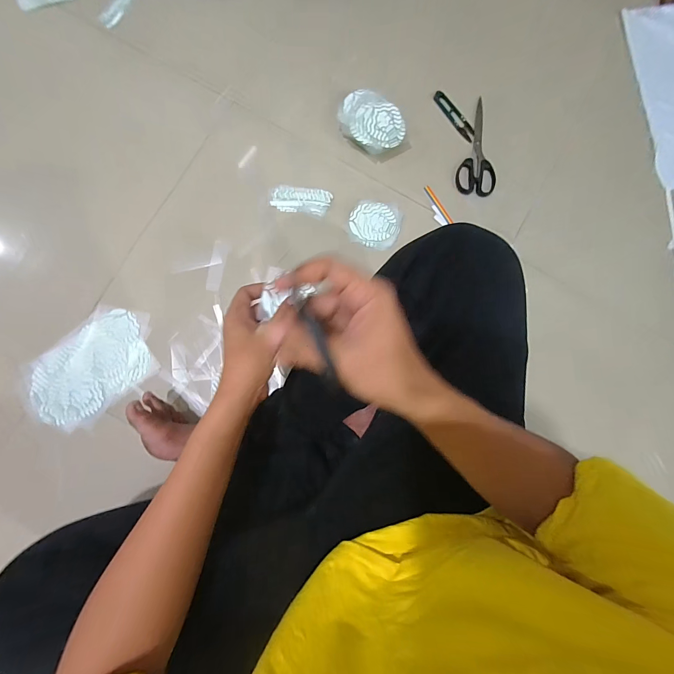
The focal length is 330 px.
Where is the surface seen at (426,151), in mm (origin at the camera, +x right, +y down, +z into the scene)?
(168, -349, 620)

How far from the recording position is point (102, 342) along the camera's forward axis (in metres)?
0.562

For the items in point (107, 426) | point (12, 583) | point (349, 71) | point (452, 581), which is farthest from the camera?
point (349, 71)

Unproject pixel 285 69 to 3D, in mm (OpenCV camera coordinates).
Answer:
(-113, -583, 715)

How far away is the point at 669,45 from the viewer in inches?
25.85

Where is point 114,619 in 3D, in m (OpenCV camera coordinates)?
(-0.179, 0.227, 0.265)

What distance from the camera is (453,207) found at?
0.617 m

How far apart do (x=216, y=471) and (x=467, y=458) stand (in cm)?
24.3

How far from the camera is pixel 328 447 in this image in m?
0.495

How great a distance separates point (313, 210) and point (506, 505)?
0.528m

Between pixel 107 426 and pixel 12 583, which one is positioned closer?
pixel 12 583

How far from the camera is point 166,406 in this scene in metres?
0.508

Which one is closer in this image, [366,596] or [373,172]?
[366,596]

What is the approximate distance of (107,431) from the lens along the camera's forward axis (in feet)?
1.828

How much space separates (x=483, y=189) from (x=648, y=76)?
0.430m

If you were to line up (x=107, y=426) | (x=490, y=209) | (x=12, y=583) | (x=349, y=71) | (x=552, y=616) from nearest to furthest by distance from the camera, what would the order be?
(x=552, y=616)
(x=12, y=583)
(x=107, y=426)
(x=490, y=209)
(x=349, y=71)

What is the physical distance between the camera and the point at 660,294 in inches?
25.25

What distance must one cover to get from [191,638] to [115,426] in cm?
33.7

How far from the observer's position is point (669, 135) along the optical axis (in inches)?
25.38

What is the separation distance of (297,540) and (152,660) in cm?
19.9

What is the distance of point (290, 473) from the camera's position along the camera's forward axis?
0.468 meters

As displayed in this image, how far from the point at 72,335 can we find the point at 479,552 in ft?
2.236

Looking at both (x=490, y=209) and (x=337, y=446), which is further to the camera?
(x=490, y=209)
